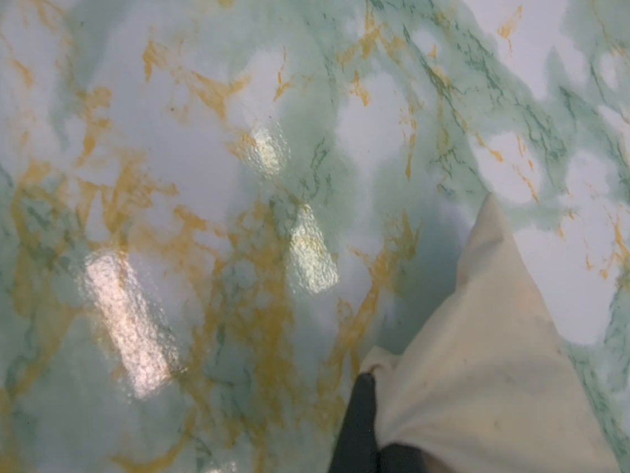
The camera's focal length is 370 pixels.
I want to know how far pixel (x=160, y=58) is from pixel (x=519, y=127).
(1) 25.5 cm
(2) 13.2 cm

(2) 13.2 cm

I want to know how far pixel (x=362, y=379) is from pixel (x=44, y=257).
(1) 2.1 cm
(2) 4.5 cm
(3) 9.5 cm

(3) 9.5 cm

I want to know how far pixel (x=418, y=229) is from pixel (x=100, y=399).
(1) 10.8 cm
(2) 7.2 cm

(1) 10.8 cm

